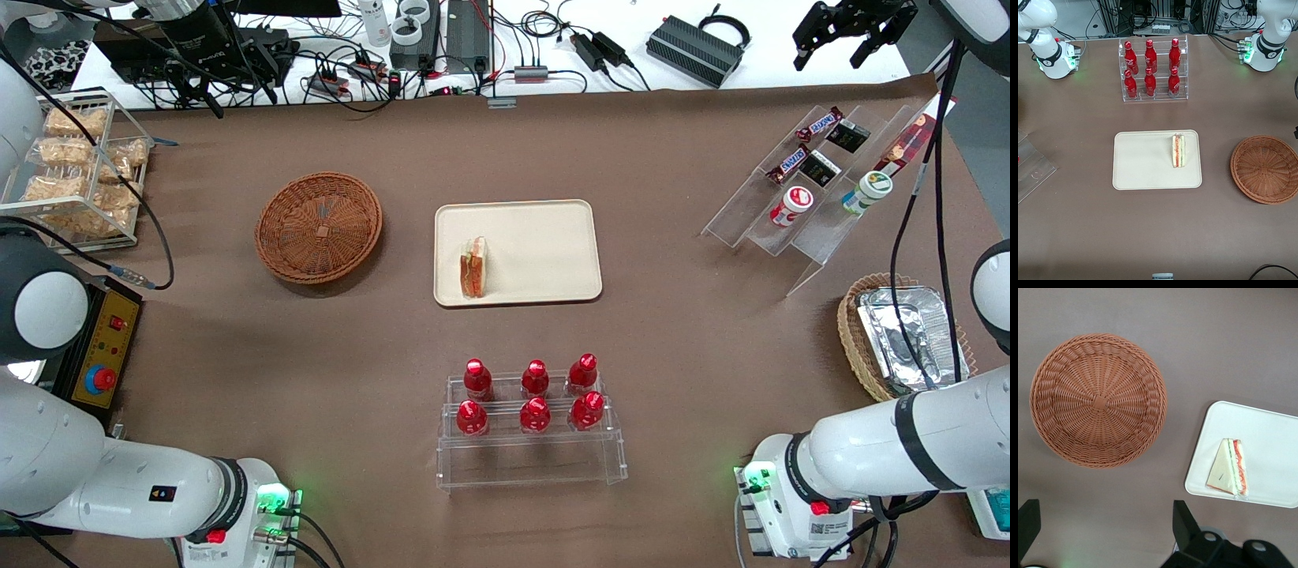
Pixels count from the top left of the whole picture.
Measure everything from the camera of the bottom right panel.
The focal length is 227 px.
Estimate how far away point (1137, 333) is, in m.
0.50
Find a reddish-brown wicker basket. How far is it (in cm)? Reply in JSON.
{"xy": [1099, 400], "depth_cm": 51.9}
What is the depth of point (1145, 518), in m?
0.65
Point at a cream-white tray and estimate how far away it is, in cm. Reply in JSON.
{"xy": [1278, 437], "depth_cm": 60.8}
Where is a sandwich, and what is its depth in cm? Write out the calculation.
Location: (1228, 469)
Edge pixels: (1225, 492), (1241, 448)
Apparent size = √((1241 - 1225)² + (492 - 448)²) = 47 px
True size ≈ 12.2 cm
Depth = focal length × true size / apparent size = 227 × 12.2 / 47 = 58.9 cm
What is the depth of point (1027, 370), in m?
0.51
